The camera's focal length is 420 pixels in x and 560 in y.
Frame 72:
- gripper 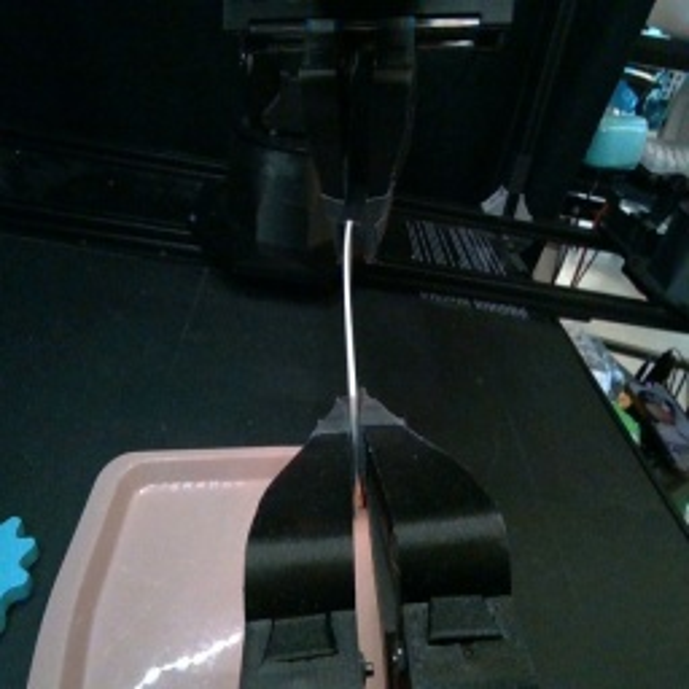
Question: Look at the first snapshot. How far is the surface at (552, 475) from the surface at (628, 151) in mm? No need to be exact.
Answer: Around 525 millimeters, point to point.

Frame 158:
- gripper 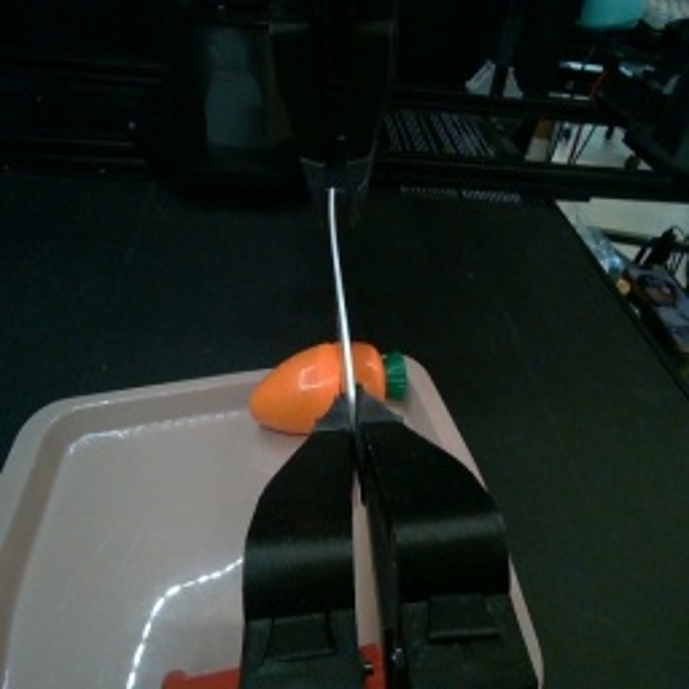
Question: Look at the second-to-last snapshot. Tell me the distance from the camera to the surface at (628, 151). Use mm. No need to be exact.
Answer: It's roughly 647 millimeters from the lens.

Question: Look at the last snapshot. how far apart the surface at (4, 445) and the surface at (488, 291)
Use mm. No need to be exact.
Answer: It's about 314 millimeters.

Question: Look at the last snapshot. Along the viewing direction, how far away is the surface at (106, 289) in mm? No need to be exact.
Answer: Estimated at 287 millimeters.

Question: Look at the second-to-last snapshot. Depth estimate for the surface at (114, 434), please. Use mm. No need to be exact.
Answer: The depth is 283 millimeters.

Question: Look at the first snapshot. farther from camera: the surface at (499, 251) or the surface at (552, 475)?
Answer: The surface at (499, 251) is more distant.

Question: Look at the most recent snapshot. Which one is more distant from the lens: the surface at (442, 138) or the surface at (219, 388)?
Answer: The surface at (442, 138).

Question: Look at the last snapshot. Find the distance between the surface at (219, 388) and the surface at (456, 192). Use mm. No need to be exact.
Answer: They're about 285 millimeters apart.

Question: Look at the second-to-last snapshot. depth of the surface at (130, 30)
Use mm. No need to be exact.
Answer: Estimated at 533 millimeters.

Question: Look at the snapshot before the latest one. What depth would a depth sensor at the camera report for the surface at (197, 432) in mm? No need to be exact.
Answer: Roughly 296 millimeters from the viewpoint.

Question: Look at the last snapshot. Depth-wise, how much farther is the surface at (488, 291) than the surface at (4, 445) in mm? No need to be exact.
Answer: The surface at (488, 291) is 113 millimeters farther back.

